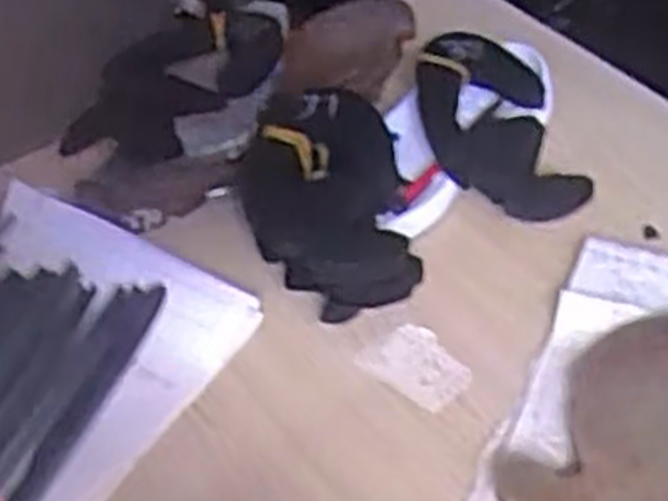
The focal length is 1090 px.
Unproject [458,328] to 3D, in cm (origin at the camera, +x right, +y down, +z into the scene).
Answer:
(8.1, 5.1, 69.8)

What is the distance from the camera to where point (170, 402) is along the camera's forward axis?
689 mm

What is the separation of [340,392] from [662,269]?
23.6 cm

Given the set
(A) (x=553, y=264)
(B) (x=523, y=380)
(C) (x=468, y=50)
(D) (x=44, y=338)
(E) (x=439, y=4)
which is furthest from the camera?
(E) (x=439, y=4)

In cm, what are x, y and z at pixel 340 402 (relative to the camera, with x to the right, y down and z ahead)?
(0.4, 9.5, 68.1)

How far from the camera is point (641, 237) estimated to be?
2.478 ft

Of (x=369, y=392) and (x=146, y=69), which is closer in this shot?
(x=369, y=392)

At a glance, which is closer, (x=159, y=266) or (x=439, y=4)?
(x=159, y=266)

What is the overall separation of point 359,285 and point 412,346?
0.053m

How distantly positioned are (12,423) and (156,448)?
0.454 metres

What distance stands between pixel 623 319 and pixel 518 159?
15.9 centimetres

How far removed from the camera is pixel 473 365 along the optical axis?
679mm

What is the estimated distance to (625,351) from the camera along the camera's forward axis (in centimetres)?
66.2

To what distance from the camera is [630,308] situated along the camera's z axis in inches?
27.40

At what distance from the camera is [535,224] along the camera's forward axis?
0.772m

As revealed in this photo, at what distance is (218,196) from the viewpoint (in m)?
0.784

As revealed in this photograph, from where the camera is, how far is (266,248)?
708 mm

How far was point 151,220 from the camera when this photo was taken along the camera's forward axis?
31.74 inches

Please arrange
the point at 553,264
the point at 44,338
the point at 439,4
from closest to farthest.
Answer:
1. the point at 44,338
2. the point at 553,264
3. the point at 439,4

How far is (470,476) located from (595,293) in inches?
6.44

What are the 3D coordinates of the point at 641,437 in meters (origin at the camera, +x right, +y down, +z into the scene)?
(0.174, 0.106, 0.599)

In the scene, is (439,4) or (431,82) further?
(439,4)

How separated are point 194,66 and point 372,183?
0.616 ft
